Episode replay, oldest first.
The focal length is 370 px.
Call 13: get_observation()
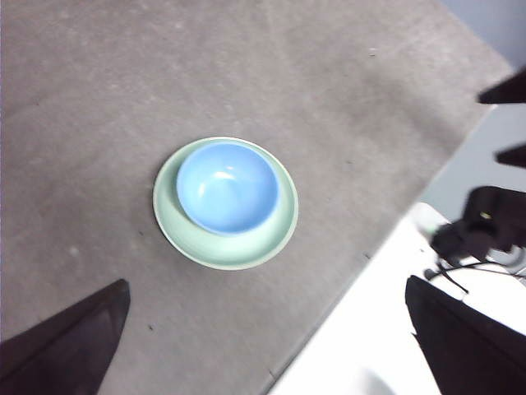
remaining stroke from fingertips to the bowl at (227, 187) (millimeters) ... 404
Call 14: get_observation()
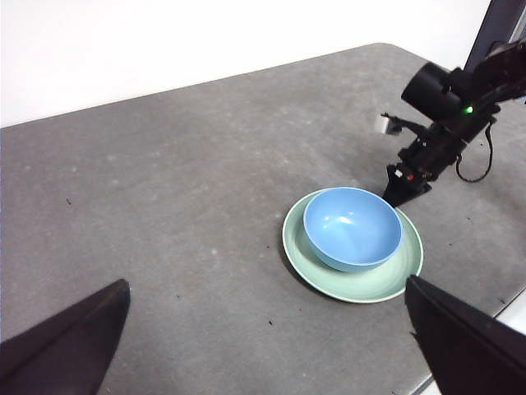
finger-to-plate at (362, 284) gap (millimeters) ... 414
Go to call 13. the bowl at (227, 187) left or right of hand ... left
